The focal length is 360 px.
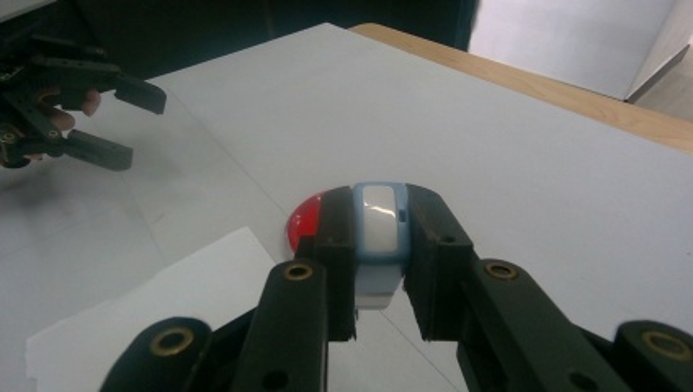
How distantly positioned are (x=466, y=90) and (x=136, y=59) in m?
1.057

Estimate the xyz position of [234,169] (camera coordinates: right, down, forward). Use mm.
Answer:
(-103, -25, 328)

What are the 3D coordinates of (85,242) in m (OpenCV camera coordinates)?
(-0.201, 0.036, 0.272)

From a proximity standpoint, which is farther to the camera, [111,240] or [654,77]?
[654,77]

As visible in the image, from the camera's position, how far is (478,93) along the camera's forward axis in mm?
401

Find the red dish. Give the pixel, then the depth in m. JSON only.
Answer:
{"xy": [303, 222], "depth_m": 0.253}

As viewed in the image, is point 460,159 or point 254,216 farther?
point 460,159

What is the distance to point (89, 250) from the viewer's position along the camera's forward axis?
266 mm

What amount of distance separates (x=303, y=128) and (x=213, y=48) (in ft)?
3.318

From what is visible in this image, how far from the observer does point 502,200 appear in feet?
0.909

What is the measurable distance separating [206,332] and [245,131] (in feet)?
1.110

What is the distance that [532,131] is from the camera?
13.40 inches

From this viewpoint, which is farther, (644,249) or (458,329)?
(644,249)

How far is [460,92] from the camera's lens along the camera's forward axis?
1.332ft

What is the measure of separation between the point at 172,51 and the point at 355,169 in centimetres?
107.0

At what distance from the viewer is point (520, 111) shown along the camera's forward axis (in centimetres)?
36.7

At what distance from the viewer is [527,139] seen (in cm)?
33.2

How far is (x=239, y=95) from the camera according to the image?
43.3cm
